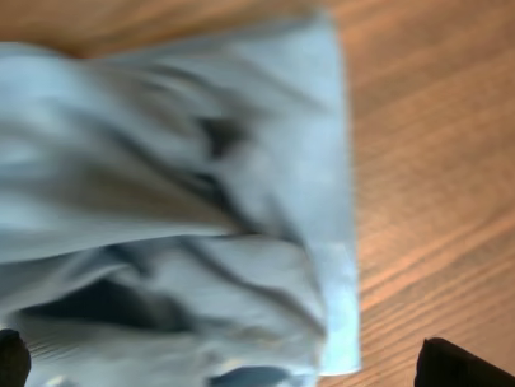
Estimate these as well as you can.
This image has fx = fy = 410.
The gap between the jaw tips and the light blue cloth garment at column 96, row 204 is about 63 mm.
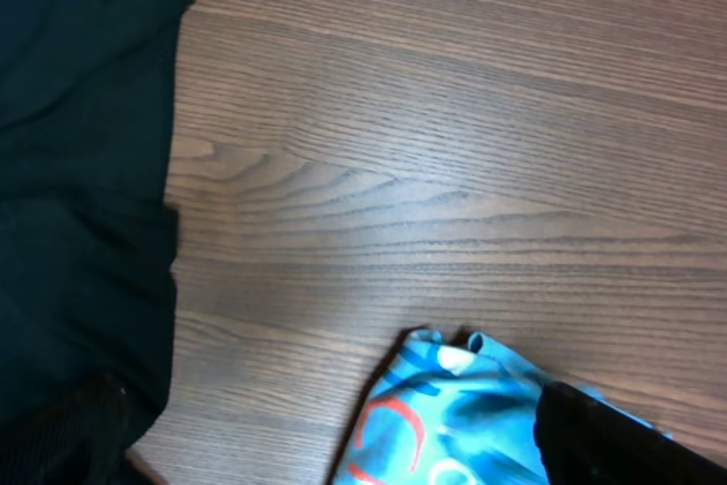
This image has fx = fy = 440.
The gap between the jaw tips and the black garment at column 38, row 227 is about 278 mm.
